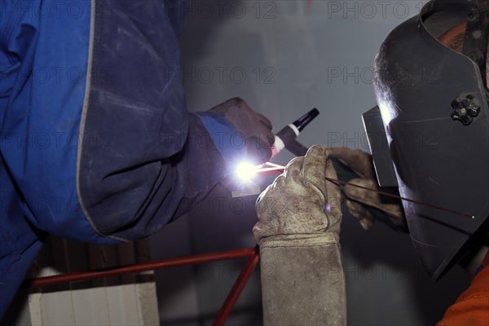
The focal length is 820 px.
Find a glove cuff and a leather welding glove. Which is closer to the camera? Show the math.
Glove cuff: at (300, 240), depth ≈ 112.5 cm
Leather welding glove: at (367, 195), depth ≈ 129.9 cm
Depths: 112.5 < 129.9
Closer: glove cuff
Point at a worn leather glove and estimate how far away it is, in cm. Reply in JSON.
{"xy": [301, 200], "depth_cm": 113.2}
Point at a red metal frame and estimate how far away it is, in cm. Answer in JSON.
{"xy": [170, 264], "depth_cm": 129.8}
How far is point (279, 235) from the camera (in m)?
1.14
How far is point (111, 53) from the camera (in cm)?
97.9
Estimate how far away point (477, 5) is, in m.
1.14
